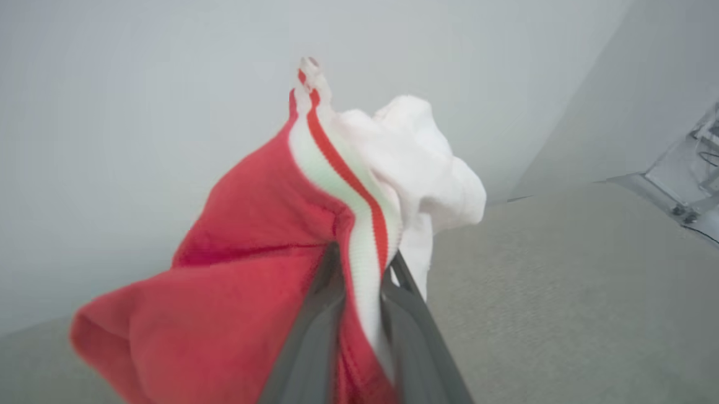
The point at <625, 263> has a depth from the camera of 0.435m.
The point at <40, 61> and the point at <625, 263> are 0.733m apart.
The point at <40, 61> is at a depth of 0.255m.
